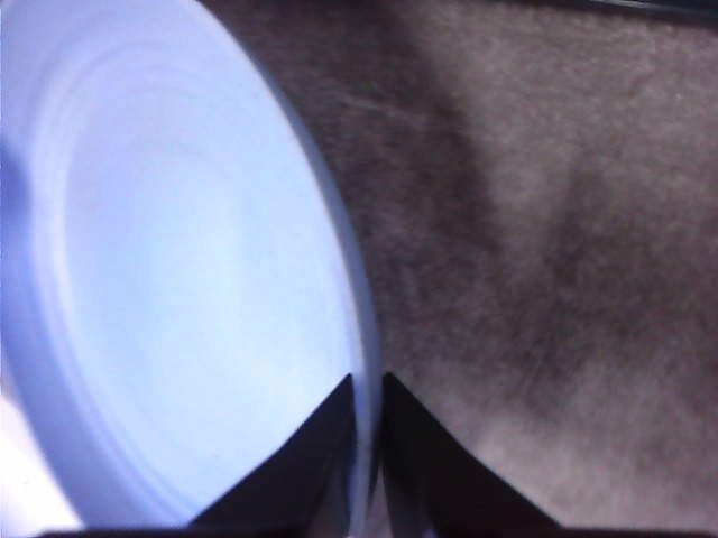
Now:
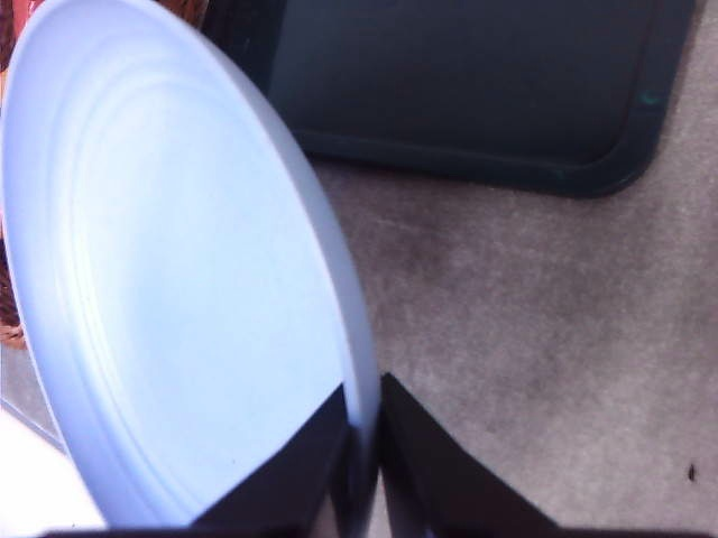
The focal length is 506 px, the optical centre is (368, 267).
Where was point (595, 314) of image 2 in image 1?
out of view
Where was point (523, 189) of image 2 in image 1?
[678, 25]
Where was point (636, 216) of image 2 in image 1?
out of view
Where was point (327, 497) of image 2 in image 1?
on the gripper
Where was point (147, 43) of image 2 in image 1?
out of view
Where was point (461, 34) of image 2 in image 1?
out of view
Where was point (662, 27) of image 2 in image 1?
out of view
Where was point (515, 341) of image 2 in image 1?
[622, 365]
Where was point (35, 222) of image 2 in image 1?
out of view
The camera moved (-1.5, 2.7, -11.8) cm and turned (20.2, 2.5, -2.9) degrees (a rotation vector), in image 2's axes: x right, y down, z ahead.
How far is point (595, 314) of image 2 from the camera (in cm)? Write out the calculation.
Match in image 1: out of view, so can't triangulate
Estimated depth: about 19.8 cm
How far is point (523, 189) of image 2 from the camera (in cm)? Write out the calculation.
Match in image 1: (678, 25)
Lens distortion: small
With the camera's turn undone = (678, 25) rotated by (-20.2, -2.5, 2.9) degrees = (629, 236)
Disparity in x = 629 - 523 = 106 px
Pixels from centre = 629 - 368 = 261 px
Depth = (focal length * move right - pixels from centre * move ahead) / disparity = (506 * (-1.5) - 261 * (-11.8)) / 106 = (-759 - (-3079.8)) / 106 = 2320.8 / 106 = 21.9 cm
